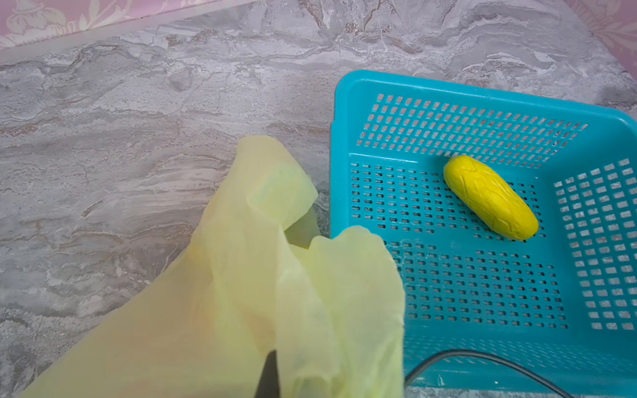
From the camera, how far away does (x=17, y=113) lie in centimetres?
33.9

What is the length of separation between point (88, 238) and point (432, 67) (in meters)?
0.50

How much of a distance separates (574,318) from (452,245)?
0.519ft

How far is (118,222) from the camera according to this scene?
33.2 cm

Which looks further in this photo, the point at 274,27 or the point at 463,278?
the point at 274,27

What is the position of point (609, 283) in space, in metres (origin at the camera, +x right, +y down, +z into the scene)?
(0.316, 0.085, 0.399)

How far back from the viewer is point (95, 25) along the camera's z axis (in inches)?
16.22

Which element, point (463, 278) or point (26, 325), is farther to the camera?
point (463, 278)

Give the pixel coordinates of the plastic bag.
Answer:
(177, 348)

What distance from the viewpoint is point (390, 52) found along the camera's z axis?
0.50 m

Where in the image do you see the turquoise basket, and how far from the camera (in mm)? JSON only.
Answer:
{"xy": [632, 373], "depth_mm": 325}

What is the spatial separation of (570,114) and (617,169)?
8.1cm

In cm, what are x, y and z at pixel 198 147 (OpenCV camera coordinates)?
(-14.5, -5.8, 37.9)

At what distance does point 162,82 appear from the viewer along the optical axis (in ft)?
1.29

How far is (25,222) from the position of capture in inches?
12.20

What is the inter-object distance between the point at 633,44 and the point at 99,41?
88.3 centimetres

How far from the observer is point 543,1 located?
619mm

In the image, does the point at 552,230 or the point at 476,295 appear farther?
the point at 552,230

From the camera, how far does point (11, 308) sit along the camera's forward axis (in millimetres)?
286
